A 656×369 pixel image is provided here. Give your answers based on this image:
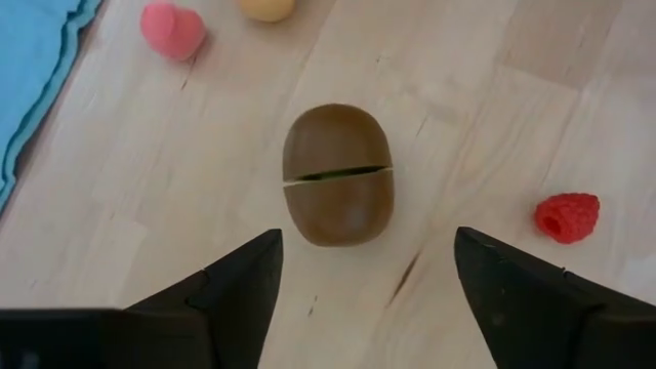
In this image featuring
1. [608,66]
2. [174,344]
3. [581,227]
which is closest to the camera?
[174,344]

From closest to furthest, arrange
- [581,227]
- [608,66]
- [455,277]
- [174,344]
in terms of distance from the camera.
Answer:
[174,344] → [455,277] → [581,227] → [608,66]

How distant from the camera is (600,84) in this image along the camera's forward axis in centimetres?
16.6

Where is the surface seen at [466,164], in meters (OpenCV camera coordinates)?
(0.070, -0.012, 0.170)

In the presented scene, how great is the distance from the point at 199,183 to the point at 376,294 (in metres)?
0.115

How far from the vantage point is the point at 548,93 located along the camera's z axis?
16.9 centimetres

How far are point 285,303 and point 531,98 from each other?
166 millimetres

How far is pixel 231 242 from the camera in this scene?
7.15 inches

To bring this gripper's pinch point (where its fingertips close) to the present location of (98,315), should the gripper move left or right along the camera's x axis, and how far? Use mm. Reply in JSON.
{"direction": "left", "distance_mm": 36}

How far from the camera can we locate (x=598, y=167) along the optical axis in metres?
0.162

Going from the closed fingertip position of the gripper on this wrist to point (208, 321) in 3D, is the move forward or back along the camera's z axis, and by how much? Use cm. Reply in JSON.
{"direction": "back", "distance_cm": 5.0}

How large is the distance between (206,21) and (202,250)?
0.136 m

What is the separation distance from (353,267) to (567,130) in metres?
0.129

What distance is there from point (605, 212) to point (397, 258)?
10.3 centimetres

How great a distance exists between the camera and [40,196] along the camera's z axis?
19.9 centimetres

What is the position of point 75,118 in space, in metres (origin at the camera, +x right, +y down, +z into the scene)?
(-0.158, -0.043, 0.202)

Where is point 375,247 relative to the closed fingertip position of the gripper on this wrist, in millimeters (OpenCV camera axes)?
(13, 12, 62)

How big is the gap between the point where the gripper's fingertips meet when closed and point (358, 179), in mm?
31

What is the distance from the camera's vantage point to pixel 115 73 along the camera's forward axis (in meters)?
0.202

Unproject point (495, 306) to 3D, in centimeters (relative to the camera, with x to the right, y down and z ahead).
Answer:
(3.8, 2.7, 7.6)

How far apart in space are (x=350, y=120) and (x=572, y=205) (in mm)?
107

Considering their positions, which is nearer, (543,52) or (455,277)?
(455,277)

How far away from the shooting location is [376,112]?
0.179 metres

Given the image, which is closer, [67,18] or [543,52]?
[543,52]

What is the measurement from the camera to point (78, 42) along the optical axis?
20.7 centimetres

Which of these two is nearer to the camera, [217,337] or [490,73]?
[217,337]

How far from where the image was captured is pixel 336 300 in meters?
0.171
